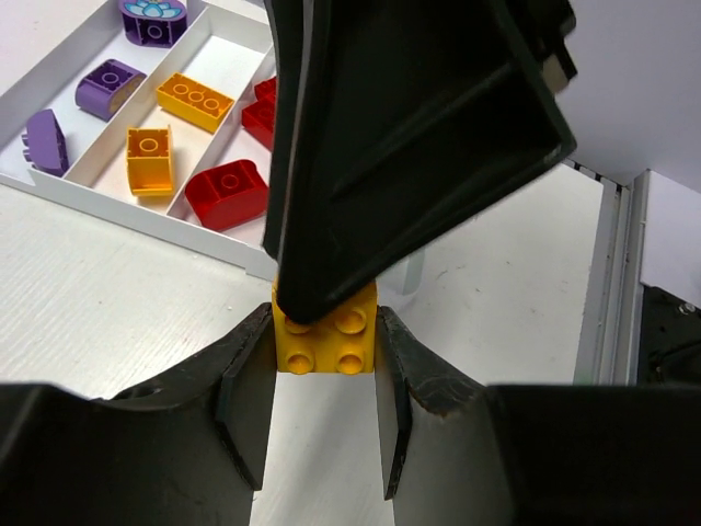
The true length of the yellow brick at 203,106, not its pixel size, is 63 millimeters.
